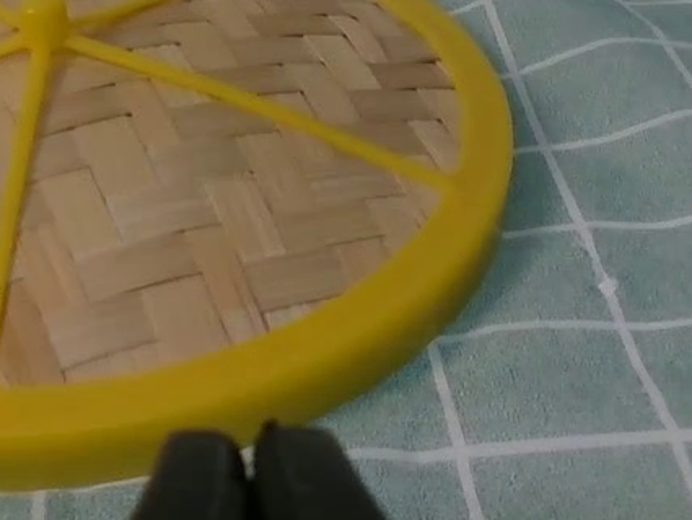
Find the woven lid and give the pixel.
(52, 194)
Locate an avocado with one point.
not in frame
